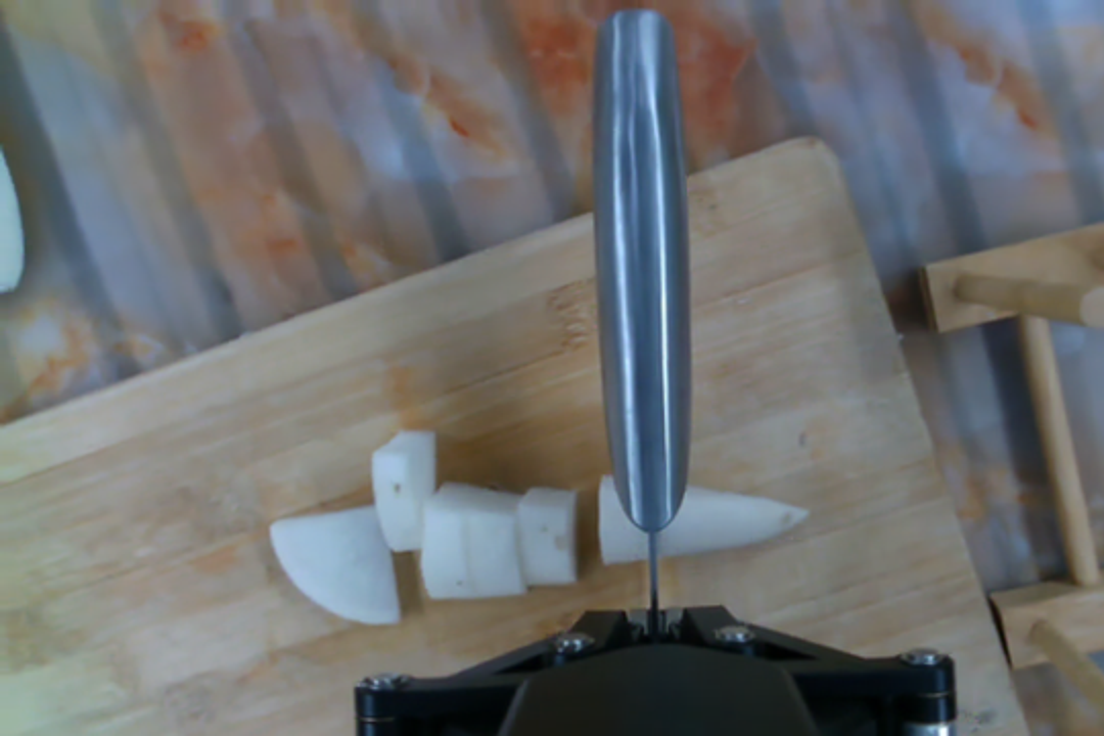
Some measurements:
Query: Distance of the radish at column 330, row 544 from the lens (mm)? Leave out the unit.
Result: 294
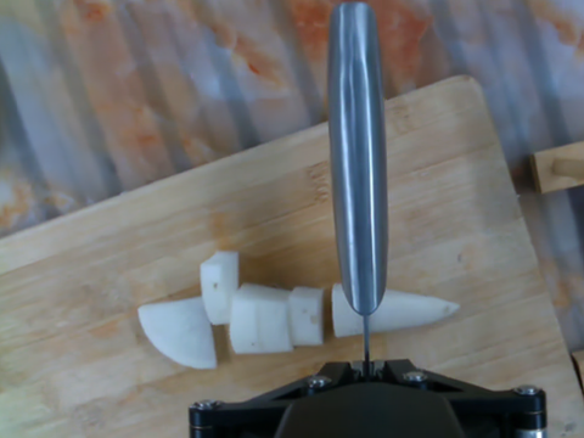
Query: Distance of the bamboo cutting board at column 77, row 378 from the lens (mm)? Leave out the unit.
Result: 306
